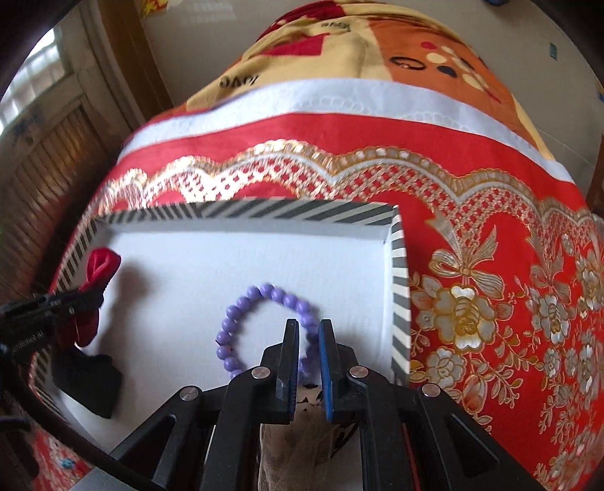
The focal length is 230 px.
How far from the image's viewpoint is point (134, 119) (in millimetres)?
395

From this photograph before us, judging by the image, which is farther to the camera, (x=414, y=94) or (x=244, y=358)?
(x=414, y=94)

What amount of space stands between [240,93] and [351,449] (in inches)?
13.29

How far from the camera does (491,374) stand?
0.337 feet

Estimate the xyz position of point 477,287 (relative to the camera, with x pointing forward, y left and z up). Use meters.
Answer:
(0.134, -0.125, -0.014)

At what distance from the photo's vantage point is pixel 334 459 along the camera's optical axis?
9.4 centimetres

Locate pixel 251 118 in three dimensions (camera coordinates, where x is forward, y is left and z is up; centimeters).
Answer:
(19.7, 5.3, 15.1)

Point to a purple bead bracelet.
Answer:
[242, 306]

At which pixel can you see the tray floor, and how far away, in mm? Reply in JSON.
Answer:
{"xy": [227, 257], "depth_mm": 170}

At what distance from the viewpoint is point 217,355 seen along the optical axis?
0.130 m

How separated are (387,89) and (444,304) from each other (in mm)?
196

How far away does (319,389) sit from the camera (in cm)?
10.8

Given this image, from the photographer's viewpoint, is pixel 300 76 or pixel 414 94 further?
pixel 300 76

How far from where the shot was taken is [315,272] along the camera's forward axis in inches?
6.06

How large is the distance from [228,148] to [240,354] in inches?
7.21

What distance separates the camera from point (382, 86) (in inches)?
6.41

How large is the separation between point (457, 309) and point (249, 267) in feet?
0.485

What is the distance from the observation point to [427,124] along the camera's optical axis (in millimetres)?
160

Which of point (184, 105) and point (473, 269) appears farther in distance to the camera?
point (184, 105)
